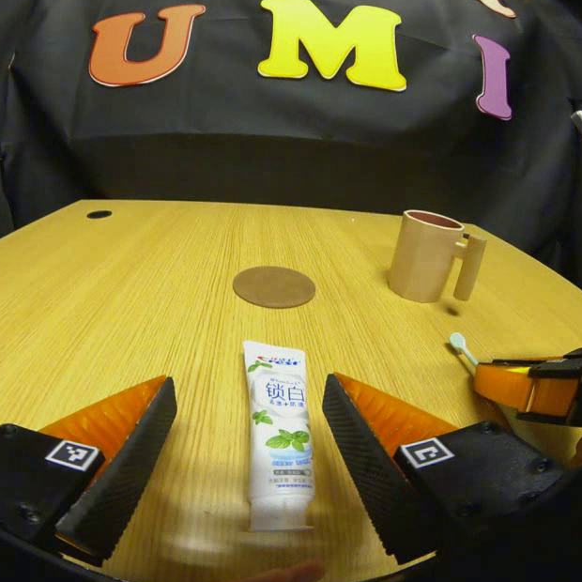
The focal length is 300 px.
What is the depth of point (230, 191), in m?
0.644
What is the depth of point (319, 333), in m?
0.258
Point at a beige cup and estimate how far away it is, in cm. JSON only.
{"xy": [436, 241], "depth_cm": 27.3}
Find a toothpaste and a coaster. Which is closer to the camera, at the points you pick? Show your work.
Toothpaste: at (282, 443), depth ~ 12.9 cm
Coaster: at (278, 288), depth ~ 32.9 cm
Compare the depths: 12.9 < 32.9
Closer to the camera: toothpaste
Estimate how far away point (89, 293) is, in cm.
29.1
